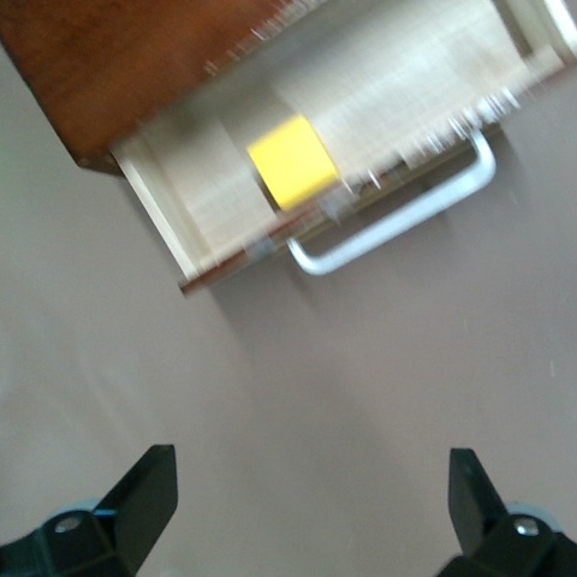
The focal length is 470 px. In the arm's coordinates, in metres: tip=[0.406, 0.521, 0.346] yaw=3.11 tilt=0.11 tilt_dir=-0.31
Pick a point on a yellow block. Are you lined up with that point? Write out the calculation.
Yellow block: at (292, 161)
Where the gripper would land: (370, 316)
Error right in the picture ~ -0.047 m
Error up in the picture ~ 0.139 m
Picture right, in the arm's axes = (cos(yaw), sin(yaw)) = (cos(3.11), sin(3.11)) = (-1.000, 0.032)
Picture up, in the arm's axes = (-sin(yaw), cos(yaw)) = (-0.032, -1.000)
Move = error right * picture right + error up * picture up = -0.047 * (-1.000, 0.032) + 0.139 * (-0.032, -1.000) = (0.043, -0.141) m
Target = tip + move = (0.406, 0.521) + (0.043, -0.141) = (0.449, 0.380) m
Length of the move = sqrt(0.043**2 + (-0.141)**2) = 0.147 m
Lined up (within 0.02 m)? 0.147 >= 0.02, so no
